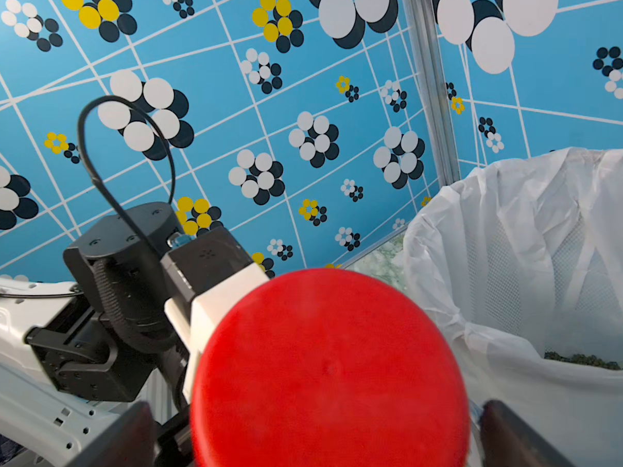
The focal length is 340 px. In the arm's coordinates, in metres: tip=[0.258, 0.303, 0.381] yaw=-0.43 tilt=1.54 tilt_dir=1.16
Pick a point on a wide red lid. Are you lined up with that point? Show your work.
Wide red lid: pixel (329, 403)
Where the gripper would land if lowered straight down: (310, 420)
Offset right in the picture ≈ 0.012 m
Offset up in the picture ≈ -0.012 m (measured in the arm's xy plane; from this camera angle, the point appears above the landing spot)
Picture right, in the arm's axes = (cos(yaw), sin(yaw)) = (cos(-0.43), sin(-0.43)) = (0.909, -0.417)
Picture up, in the arm's axes = (-sin(yaw), cos(yaw)) = (0.417, 0.909)
Move = offset right × picture right + offset up × picture up = 0.012 × (0.909, -0.417) + (-0.012) × (0.417, 0.909) = (0.006, -0.016) m
Target = tip + move = (0.258, 0.303) + (0.006, -0.016) = (0.264, 0.287) m
Length of the move = √(0.006² + (-0.016)²) = 0.017 m
Lined up (within 0.02 m)? 0.017 < 0.02, so yes
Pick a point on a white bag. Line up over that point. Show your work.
White bag: pixel (596, 270)
Where the gripper would land if lowered straight down: (310, 420)
Offset right in the picture ≈ 0.235 m
Offset up in the picture ≈ 0.229 m
Picture right, in the arm's axes = (cos(yaw), sin(yaw)) = (cos(-0.43), sin(-0.43)) = (0.909, -0.417)
Picture up, in the arm's axes = (-sin(yaw), cos(yaw)) = (0.417, 0.909)
Move = offset right × picture right + offset up × picture up = 0.235 × (0.909, -0.417) + 0.229 × (0.417, 0.909) = (0.309, 0.110) m
Target = tip + move = (0.258, 0.303) + (0.309, 0.110) = (0.567, 0.413) m
Length of the move = √(0.309² + 0.110²) = 0.328 m
Lined up to begin with (within 0.02 m)? 0.328 ≥ 0.02, so no
